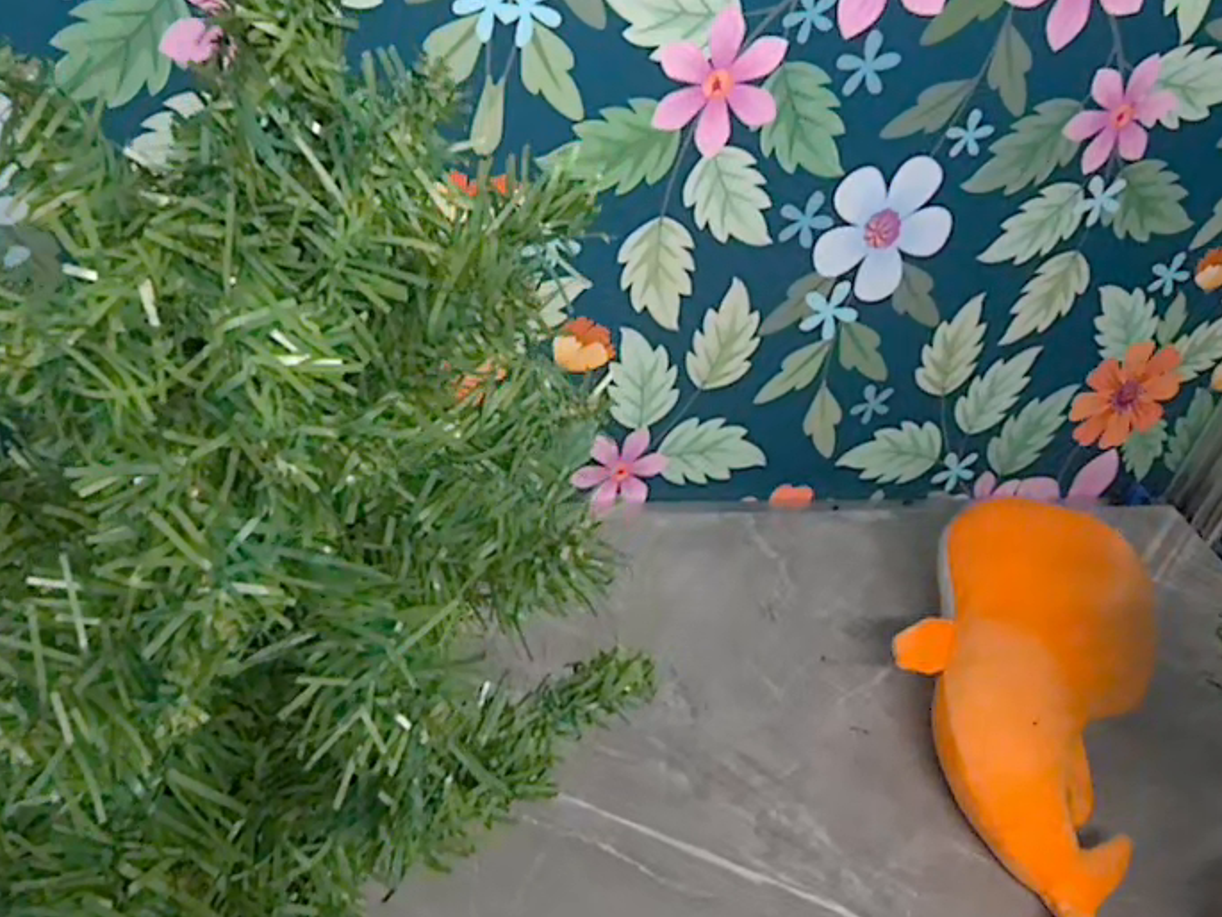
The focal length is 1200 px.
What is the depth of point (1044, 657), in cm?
61.5
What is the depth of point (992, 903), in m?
0.577
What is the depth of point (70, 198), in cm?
26.1
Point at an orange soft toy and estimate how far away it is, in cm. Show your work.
Pixel: (1040, 637)
Endpoints: (1000, 860), (1042, 504)
Size in the image = sqrt((1042 - 1000)^2 + (860 - 504)^2) = 358 px
Real size ≈ 18.3 cm
Depth = focal length * real size / size in the image = 1200 * 18.3 / 358 = 61.3 cm
